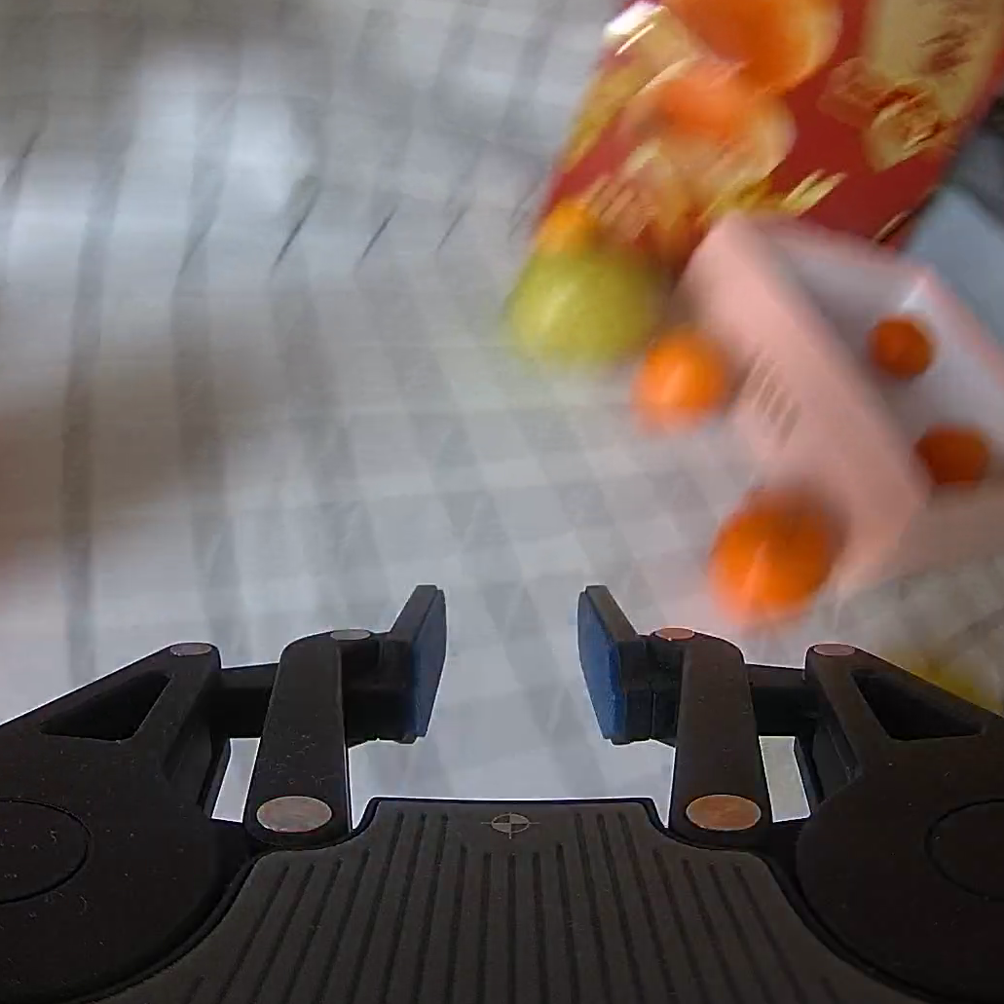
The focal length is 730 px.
(1) Grasp planning: width of the green fruit at (x=594, y=304)?
Solution: Roughly 5cm.
(2) how far is it the pink box at (x=757, y=291) to the green fruit at (x=594, y=304)
Solution: Roughly 9cm.
(3) From the image, estimate how long the green fruit at (x=594, y=304) really is.
Solution: Roughly 7cm.
